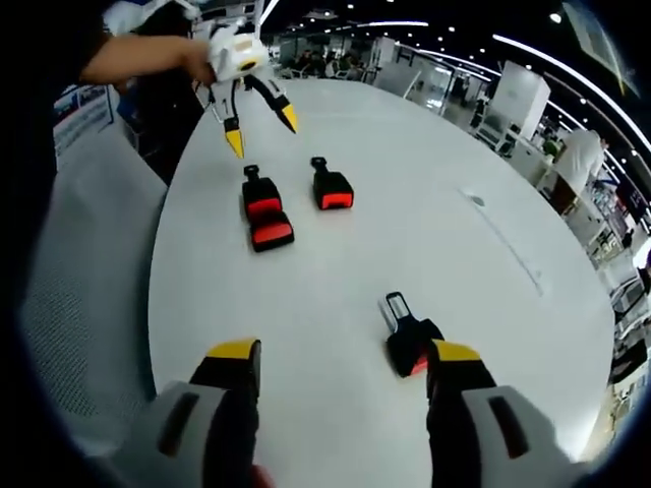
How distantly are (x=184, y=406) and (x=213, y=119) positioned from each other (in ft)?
2.68

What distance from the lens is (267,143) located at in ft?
1.44

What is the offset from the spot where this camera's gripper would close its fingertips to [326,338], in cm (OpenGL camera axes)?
(-1.2, -2.5, -7.5)

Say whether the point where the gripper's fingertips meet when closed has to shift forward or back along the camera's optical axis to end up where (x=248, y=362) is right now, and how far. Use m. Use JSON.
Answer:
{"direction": "back", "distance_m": 0.045}

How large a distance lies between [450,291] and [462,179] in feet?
1.16

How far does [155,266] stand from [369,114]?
0.80 m

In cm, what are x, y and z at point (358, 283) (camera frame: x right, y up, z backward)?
(2.9, -3.8, -24.5)

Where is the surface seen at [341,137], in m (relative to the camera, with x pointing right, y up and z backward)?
(0.019, 0.283, -0.492)

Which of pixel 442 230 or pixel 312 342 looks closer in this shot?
pixel 312 342

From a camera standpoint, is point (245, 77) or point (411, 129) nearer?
point (245, 77)

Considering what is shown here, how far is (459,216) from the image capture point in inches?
13.91

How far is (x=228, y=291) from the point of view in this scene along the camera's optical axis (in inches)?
8.54

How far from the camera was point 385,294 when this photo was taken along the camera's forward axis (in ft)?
0.78

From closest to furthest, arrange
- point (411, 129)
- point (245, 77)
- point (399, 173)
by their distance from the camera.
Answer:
point (245, 77)
point (399, 173)
point (411, 129)

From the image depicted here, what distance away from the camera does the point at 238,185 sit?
1.089 ft

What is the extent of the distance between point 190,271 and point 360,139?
1.578 feet

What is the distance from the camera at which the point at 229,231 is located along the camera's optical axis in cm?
27.0

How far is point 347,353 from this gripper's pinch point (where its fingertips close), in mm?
79

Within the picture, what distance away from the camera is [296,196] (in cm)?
32.6

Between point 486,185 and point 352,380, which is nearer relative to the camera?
point 352,380

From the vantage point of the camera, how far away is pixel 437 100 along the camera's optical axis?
4.02 metres

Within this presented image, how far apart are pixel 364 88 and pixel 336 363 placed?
5.126ft

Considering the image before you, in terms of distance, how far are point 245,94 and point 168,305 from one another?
1.11 m

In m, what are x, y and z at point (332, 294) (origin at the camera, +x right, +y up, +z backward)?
(-0.002, -0.049, -0.232)

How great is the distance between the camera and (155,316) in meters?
0.18

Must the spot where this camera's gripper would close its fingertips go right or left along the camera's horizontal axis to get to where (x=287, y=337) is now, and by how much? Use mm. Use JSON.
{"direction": "left", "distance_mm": 50}

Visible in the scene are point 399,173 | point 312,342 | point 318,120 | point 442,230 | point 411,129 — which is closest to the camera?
point 312,342
